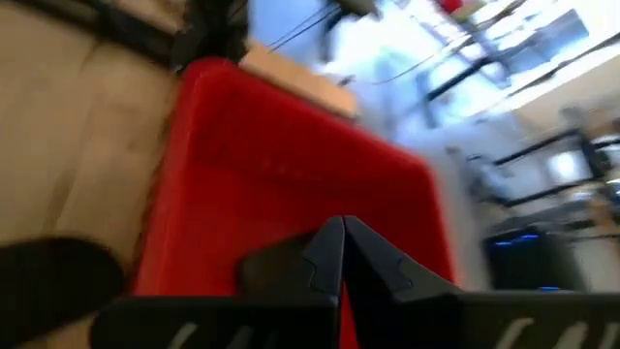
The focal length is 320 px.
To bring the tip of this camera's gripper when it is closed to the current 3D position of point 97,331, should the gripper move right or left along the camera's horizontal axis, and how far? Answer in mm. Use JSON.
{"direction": "left", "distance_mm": 35}

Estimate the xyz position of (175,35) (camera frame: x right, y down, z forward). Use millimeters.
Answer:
(-253, -258, 573)

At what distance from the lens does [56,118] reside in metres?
0.42

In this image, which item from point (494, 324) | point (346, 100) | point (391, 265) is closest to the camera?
point (494, 324)

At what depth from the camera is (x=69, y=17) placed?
470 mm

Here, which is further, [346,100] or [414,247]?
[346,100]

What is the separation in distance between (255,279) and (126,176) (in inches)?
9.48

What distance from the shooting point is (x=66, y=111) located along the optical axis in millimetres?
428

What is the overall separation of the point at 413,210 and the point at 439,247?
7.9 centimetres

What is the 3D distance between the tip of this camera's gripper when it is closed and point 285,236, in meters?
0.46

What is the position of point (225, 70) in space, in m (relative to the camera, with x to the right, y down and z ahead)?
(-0.105, -0.126, 0.374)

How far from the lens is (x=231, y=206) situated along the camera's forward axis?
1.683ft

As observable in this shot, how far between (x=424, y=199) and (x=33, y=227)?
559mm

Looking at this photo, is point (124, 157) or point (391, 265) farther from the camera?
point (124, 157)

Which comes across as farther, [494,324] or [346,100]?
[346,100]

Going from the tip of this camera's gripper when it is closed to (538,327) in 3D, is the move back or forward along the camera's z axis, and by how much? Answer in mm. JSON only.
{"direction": "back", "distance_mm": 74}

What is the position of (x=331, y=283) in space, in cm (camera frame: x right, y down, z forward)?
(0.4, 2.1, 6.2)

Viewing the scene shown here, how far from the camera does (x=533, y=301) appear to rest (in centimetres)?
3.5

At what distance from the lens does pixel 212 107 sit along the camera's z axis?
40.5 cm

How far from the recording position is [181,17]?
607 millimetres

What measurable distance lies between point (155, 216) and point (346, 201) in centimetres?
43.4

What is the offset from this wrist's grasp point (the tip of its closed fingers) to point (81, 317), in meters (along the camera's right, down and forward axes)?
(-0.254, 0.131, 0.217)

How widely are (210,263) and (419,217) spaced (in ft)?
1.18

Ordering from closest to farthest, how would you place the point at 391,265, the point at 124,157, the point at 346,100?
the point at 391,265 < the point at 124,157 < the point at 346,100

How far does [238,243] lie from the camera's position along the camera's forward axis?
499 mm

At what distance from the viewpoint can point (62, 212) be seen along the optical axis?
0.38 meters

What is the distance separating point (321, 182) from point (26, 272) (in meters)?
0.41
